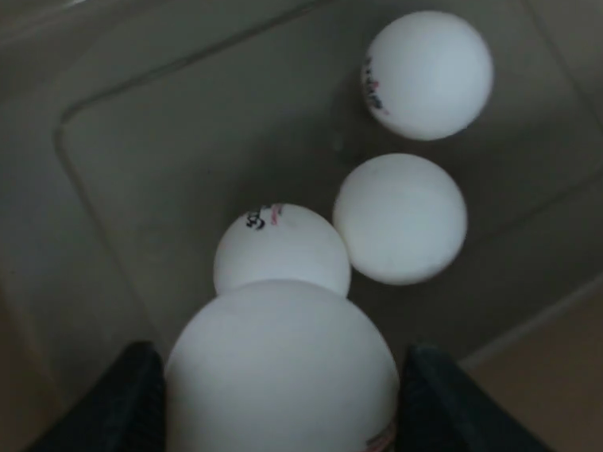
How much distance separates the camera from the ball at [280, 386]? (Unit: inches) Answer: 4.2 in
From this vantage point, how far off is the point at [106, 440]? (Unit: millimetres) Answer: 85 mm
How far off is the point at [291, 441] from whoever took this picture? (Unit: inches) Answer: 4.1 in
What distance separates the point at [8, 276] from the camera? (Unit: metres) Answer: 0.219 m
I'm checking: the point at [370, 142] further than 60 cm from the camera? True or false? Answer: false
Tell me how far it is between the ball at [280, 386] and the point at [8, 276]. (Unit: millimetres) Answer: 143 mm
